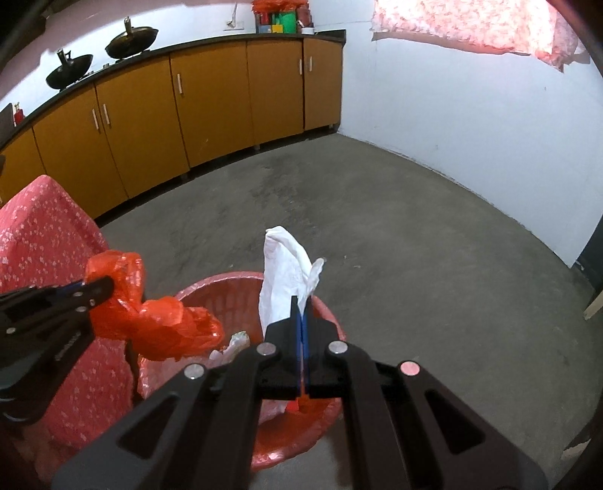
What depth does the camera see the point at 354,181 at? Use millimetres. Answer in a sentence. The point at 354,181 has a depth from the camera of 1072 mm.
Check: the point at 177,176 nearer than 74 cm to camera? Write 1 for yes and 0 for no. 0
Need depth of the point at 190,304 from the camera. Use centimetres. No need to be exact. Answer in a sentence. The point at 190,304 lies at roughly 32 cm from the camera.
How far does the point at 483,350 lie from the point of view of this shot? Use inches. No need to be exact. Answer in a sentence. Relative to the camera, the point at 483,350 sits at a depth of 17 in.
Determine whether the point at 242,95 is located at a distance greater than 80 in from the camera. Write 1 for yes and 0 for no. 0
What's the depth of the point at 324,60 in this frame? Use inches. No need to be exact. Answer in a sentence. The estimated depth of the point at 324,60 from the camera is 45 in.
